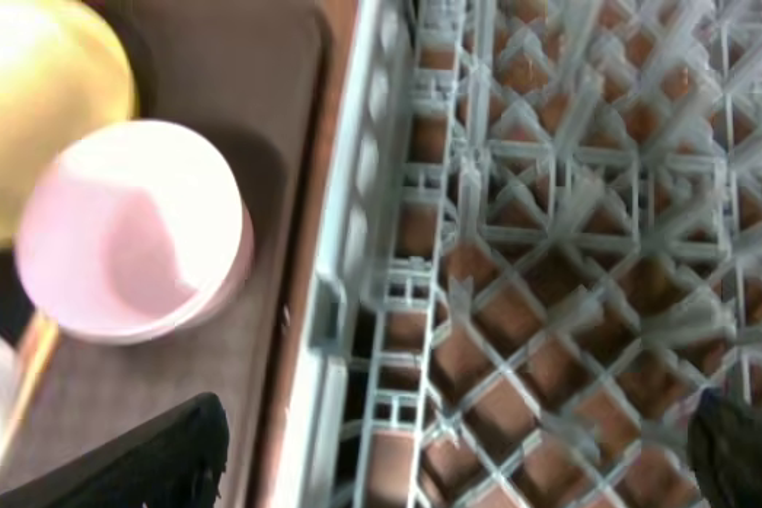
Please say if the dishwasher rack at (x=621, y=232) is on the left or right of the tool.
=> Right
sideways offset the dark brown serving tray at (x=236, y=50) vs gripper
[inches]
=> 6.0 in to the left
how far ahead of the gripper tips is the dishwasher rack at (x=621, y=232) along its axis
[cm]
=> Approximately 19.0 cm
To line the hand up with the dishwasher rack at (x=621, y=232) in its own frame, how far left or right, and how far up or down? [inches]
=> 3.9 in to the right; 1.2 in down
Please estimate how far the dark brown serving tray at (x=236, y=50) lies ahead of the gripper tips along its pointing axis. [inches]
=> Approximately 11.3 in
